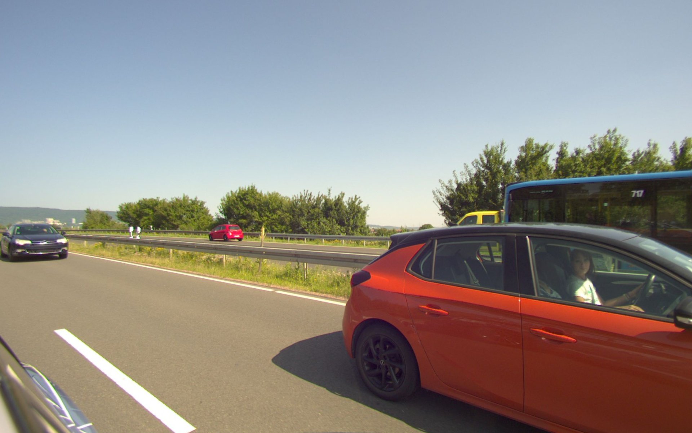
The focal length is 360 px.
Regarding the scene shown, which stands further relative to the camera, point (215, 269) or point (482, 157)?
point (482, 157)

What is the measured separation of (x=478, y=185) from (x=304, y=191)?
59.9 ft

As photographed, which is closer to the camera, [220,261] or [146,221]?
[220,261]

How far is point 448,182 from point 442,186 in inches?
36.8

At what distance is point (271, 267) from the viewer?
11952 mm

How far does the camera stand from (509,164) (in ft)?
78.8

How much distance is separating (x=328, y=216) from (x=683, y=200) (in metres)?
26.8

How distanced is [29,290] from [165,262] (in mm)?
5333

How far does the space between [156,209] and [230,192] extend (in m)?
17.5

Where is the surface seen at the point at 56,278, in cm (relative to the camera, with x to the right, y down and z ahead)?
(-801, 172, 1014)

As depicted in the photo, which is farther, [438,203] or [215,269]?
[438,203]

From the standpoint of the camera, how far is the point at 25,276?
34.2 ft

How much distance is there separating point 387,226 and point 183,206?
55.3 meters

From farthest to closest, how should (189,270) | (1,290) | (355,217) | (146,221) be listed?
(146,221), (355,217), (189,270), (1,290)

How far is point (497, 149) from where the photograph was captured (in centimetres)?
2482

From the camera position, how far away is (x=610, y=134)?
2317cm

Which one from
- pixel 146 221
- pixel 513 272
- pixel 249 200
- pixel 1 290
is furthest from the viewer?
pixel 146 221

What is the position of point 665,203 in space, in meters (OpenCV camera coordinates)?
(9.93, -0.35, 11.00)

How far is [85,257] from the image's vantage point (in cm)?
1661

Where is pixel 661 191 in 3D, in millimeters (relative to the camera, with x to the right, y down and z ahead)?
(8392, -606, 9409)

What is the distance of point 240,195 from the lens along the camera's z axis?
41.4 metres

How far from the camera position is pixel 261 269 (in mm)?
10618

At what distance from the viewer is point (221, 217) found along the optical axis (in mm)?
43862
